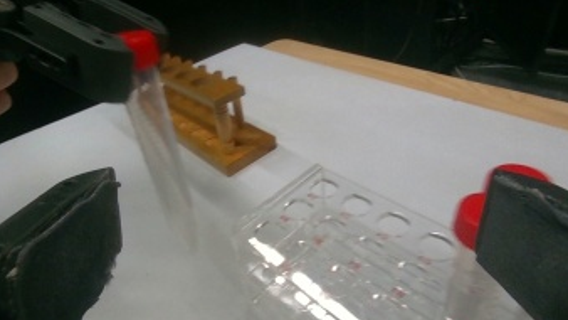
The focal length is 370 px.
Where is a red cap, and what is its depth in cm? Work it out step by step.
Pixel: (140, 39)
Edge pixels: (134, 31), (151, 66)
Apparent size = sqrt((151 - 134)^2 + (66 - 31)^2) = 39 px
Physical size: about 1.5 cm
Depth = focal length * physical size / apparent size = 370 * 1.5 / 39 = 14.2 cm
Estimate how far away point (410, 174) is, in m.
0.332
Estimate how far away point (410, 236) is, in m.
0.190
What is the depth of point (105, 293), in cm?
27.2
